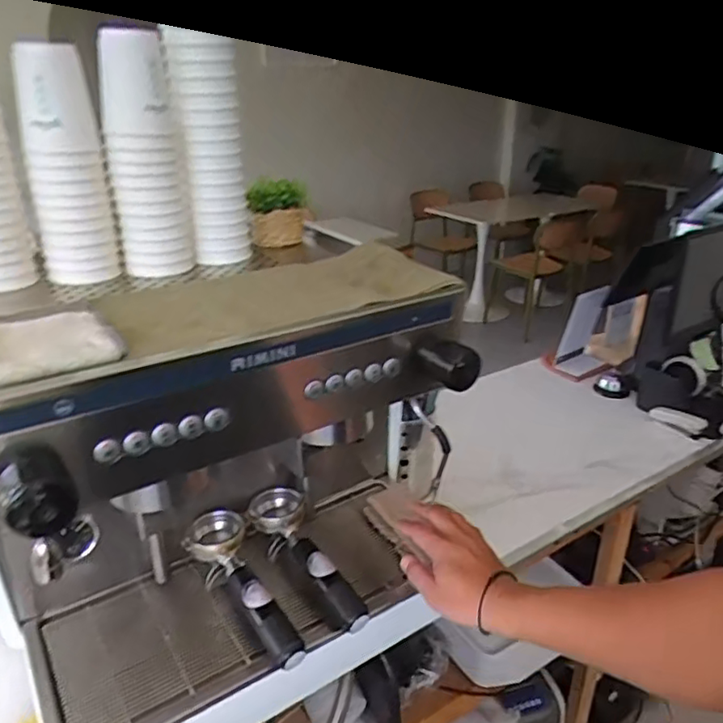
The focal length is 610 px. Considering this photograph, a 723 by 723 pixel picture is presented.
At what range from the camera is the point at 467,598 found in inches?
24.29

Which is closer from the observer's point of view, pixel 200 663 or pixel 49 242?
pixel 200 663

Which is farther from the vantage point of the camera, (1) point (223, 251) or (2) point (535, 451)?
(2) point (535, 451)

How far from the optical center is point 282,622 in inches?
25.08

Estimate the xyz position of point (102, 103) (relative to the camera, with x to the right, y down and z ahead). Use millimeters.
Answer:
(-296, -294, 692)

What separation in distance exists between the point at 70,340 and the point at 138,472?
292mm

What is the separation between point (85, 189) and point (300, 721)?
0.78 m

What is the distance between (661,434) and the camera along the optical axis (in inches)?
47.02

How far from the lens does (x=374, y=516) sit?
2.725ft

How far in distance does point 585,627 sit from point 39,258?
714 mm

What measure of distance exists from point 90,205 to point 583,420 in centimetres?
99.9

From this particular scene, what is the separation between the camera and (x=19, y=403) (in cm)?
45.7

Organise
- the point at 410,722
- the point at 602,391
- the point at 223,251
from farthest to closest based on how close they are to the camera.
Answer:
the point at 602,391
the point at 410,722
the point at 223,251

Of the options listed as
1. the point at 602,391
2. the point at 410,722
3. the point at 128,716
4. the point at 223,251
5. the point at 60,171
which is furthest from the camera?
the point at 602,391

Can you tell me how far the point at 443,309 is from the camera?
0.67m

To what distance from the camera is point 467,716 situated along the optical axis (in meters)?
1.14

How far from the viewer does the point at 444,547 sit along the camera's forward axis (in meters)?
0.66

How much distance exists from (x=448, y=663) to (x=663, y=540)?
0.63m

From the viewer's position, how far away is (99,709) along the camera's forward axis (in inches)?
23.22

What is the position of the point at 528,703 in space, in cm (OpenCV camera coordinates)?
(34.6, 70.9, 125.6)

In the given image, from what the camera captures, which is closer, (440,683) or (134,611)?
(134,611)

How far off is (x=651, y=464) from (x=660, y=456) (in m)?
0.04

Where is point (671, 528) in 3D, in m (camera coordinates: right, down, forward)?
(0.715, 0.385, 1.398)
